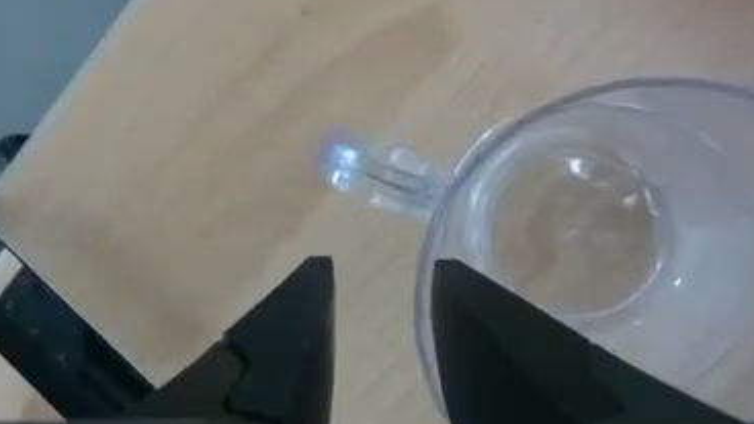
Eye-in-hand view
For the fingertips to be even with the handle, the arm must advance 11.9 cm.
